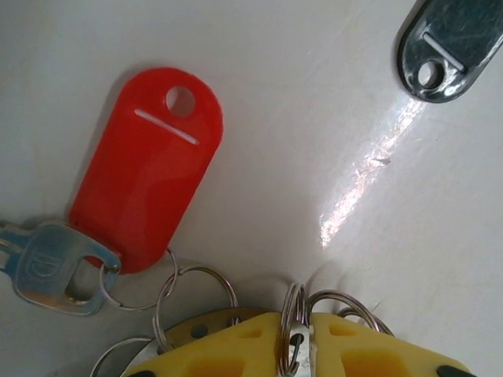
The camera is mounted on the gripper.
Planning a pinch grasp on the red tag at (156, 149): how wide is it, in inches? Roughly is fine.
1 in
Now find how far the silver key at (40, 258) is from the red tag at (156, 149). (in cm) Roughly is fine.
4 cm
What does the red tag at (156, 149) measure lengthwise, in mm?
42 mm
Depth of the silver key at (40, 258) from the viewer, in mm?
79 mm
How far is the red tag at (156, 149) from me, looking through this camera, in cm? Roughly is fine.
8 cm
